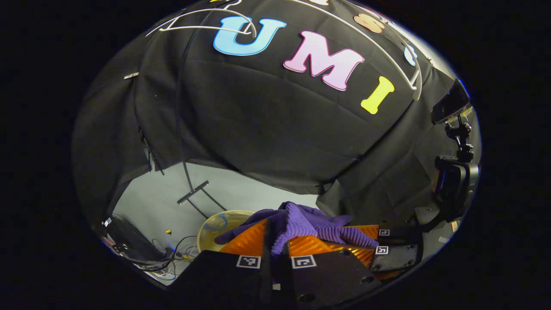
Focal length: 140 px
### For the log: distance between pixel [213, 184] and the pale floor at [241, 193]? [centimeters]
I'd say 25.2 centimeters.

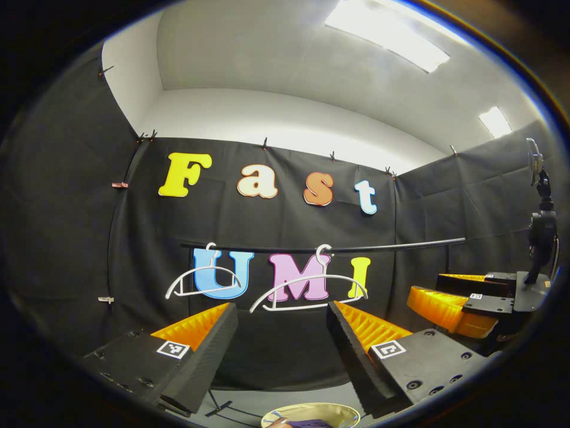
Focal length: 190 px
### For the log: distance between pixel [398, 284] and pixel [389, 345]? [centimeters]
I'd say 130.7 centimeters.

